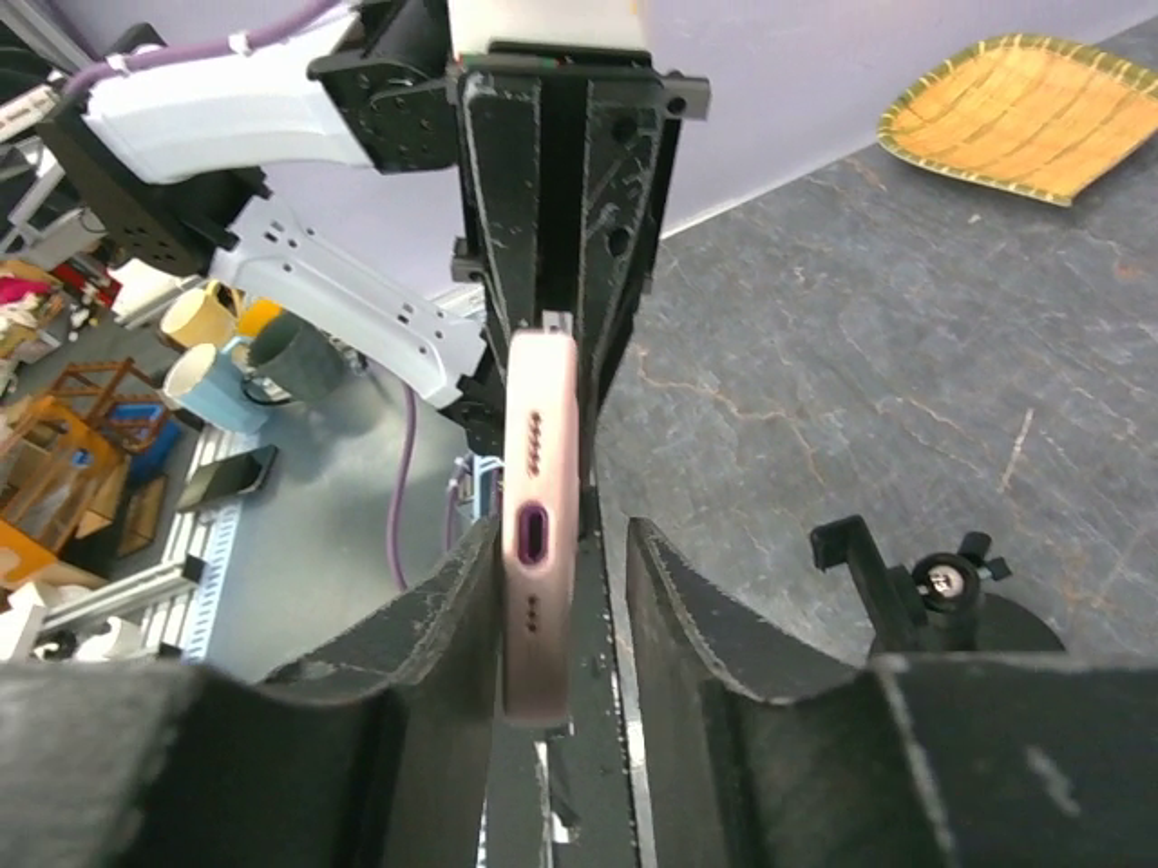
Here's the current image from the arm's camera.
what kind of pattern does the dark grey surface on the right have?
marble-like veins

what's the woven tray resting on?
it's resting on a dark grey, stone-look surface.

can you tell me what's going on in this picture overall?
a black and white robot arm is holding a slim pink phone-like device edge-on, with its charging port facing the camera. a few mugs and a dark phone sit off to the left, and a woven tray lies at the upper right. there's also some clutter in the background on the left.

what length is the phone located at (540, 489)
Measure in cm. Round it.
Probably 7 centimeters.

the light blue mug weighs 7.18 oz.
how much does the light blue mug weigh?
the light blue mug weighs 7.18 oz.

